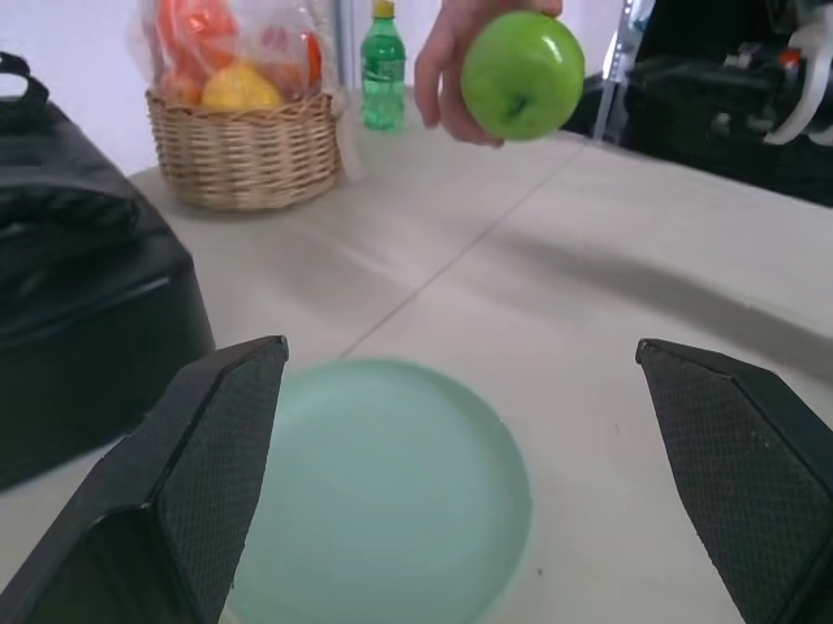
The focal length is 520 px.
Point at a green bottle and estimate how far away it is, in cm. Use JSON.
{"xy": [383, 48], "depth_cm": 67.5}
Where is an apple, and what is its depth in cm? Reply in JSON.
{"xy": [522, 85], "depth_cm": 30.9}
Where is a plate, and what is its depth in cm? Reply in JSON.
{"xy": [395, 514], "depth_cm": 29.5}
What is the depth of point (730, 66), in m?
0.32
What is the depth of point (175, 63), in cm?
46.6
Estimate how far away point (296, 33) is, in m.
0.49
